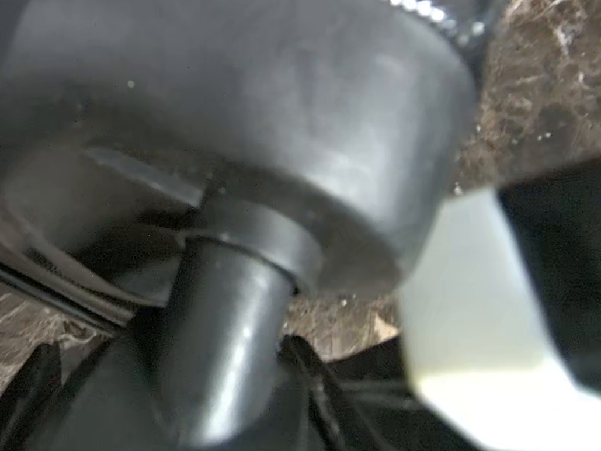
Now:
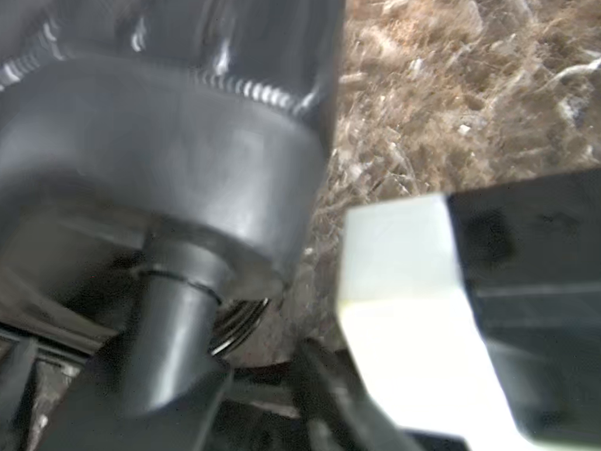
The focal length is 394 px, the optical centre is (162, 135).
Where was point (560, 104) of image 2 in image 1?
[555, 32]
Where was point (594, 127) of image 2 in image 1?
[586, 54]
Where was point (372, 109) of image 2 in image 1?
hidden
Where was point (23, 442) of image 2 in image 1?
on the gripper
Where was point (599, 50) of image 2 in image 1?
out of view
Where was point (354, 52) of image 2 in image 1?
out of view
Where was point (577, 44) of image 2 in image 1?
out of view
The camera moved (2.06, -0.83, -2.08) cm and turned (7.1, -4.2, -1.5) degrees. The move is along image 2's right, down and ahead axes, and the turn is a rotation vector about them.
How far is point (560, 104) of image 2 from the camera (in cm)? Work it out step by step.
In image 1: (555, 32)
Lens distortion: small
Corrected for the turn = (555, 32) rotated by (-7.1, 4.2, 1.5) degrees = (609, 88)
Shift in x = 609 - 560 = 49 px
Pixels from centre = 609 - 162 = 447 px
Depth = (focal length · move right - pixels from centre · move ahead) / shift = (394 · 2.06 - 447 · (-2.08)) / 49 = (811.64 - (-929.76)) / 49 = 1741.4 / 49 = 35.5 cm
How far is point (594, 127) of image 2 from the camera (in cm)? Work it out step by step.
In image 1: (586, 54)
Lens distortion: small
Corrected for the turn = (586, 54) rotated by (-7.1, 4.2, 1.5) degrees = (647, 111)
Shift in x = 647 - 594 = 53 px
Pixels from centre = 647 - 162 = 485 px
Depth = (focal length · move right - pixels from centre · move ahead) / shift = (394 · 2.06 - 485 · (-2.08)) / 53 = (811.64 - (-1008.8)) / 53 = 1820.44 / 53 = 34.3 cm
